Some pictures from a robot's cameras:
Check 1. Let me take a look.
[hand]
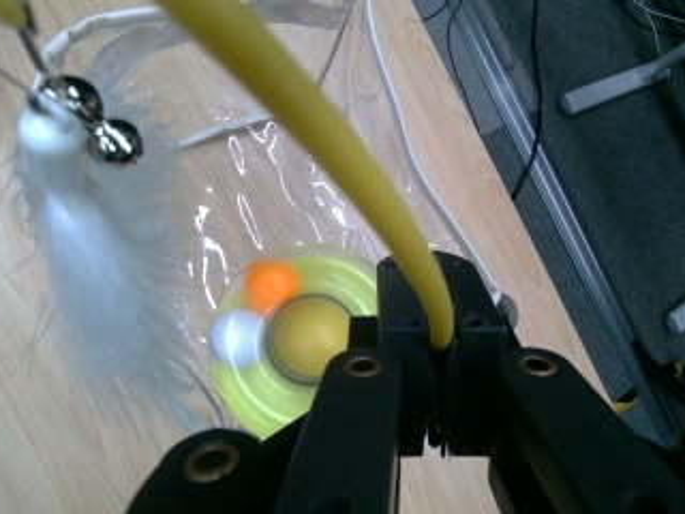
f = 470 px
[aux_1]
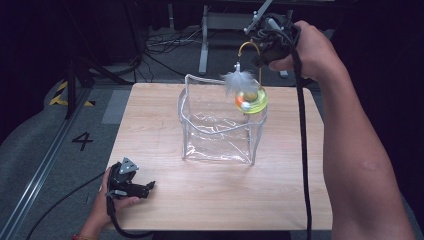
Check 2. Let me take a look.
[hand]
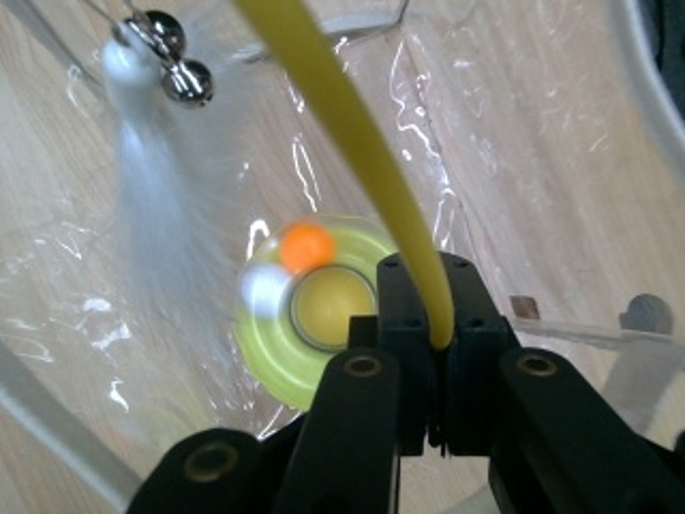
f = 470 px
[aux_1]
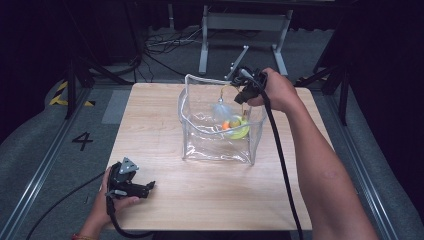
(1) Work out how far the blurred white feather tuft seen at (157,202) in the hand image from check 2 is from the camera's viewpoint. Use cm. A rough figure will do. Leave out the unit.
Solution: 31
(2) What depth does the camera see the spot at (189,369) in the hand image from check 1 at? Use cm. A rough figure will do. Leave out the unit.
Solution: 43
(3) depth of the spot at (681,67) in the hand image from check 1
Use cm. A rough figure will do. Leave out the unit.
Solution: 161
